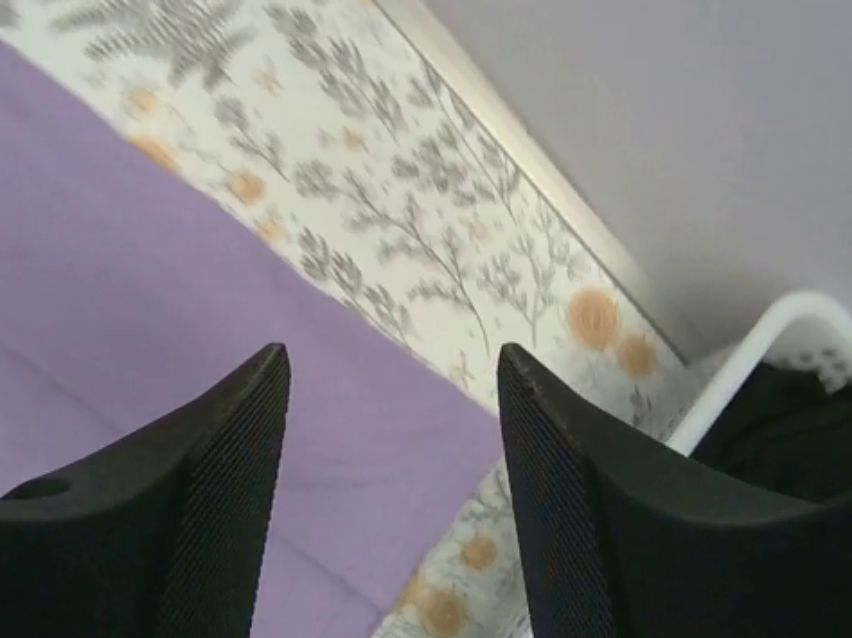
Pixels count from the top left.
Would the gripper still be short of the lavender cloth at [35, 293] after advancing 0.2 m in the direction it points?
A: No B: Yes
A
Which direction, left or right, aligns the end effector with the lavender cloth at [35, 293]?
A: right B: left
B
